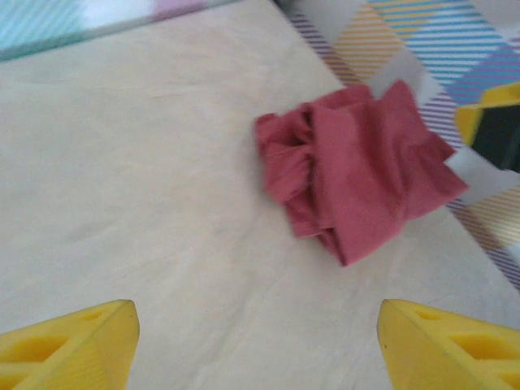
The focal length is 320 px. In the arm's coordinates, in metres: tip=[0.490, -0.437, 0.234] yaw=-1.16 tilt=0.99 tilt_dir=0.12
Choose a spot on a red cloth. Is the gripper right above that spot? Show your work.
Red cloth: at (354, 160)
Where the gripper would land: (158, 343)
Gap right in the image ≈ 0.174 m
Gap up in the image ≈ 0.179 m
Image right, in the arm's axes = (cos(yaw), sin(yaw)) = (cos(-1.16), sin(-1.16)) = (0.399, -0.917)
Image up, in the arm's axes = (-sin(yaw), cos(yaw)) = (0.917, 0.399)
Move = gap right × image right + gap up × image up = 0.174 × (0.399, -0.917) + 0.179 × (0.917, 0.399) = (0.234, -0.088) m
New position = tip + move = (0.490, -0.437) + (0.234, -0.088) = (0.724, -0.525) m
Length of the move = √(0.234² + (-0.088)²) = 0.250 m
Lined up (within 0.02 m)? 0.250 ≥ 0.02, so no
